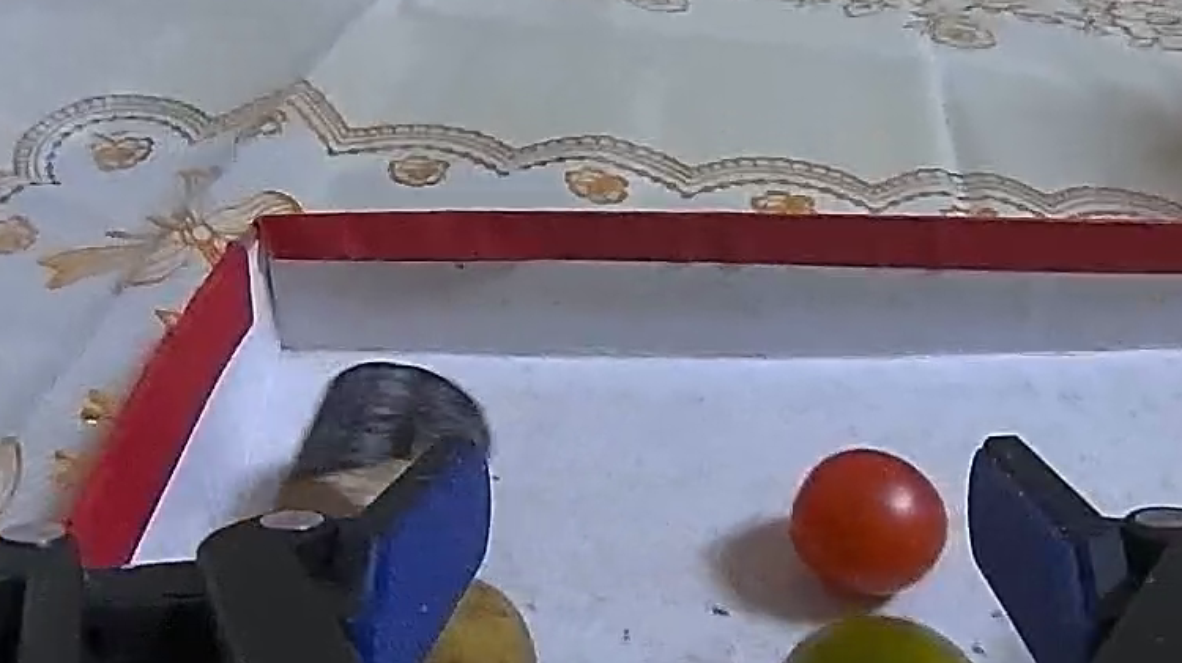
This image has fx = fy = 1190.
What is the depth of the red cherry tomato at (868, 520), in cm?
21.2
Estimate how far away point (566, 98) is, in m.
0.383
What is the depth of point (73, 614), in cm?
7.6
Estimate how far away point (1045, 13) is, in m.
0.492
